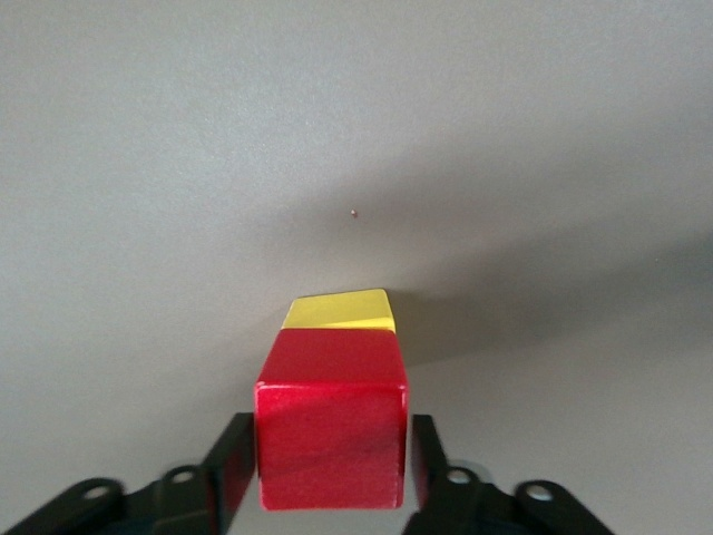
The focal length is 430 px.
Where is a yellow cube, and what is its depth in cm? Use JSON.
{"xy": [338, 310], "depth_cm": 20.6}
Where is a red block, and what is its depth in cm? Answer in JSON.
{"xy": [329, 439], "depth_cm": 14.1}
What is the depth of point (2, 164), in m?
0.212
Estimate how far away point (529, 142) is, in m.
0.219
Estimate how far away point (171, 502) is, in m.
0.101
